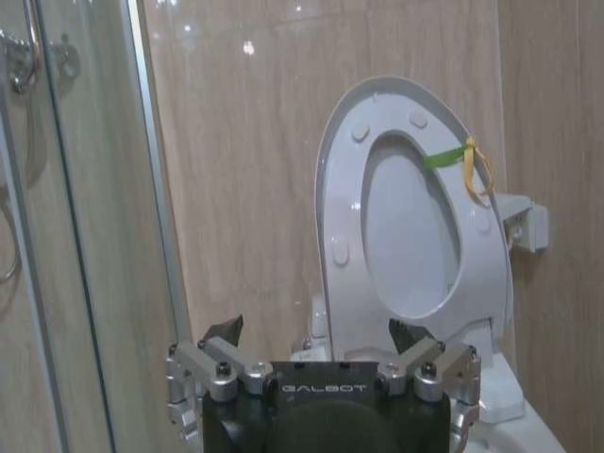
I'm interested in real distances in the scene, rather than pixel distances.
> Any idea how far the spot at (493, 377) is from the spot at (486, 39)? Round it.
78 cm
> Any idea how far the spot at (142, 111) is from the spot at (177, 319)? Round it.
47 cm
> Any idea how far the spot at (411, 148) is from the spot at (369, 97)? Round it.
13 cm
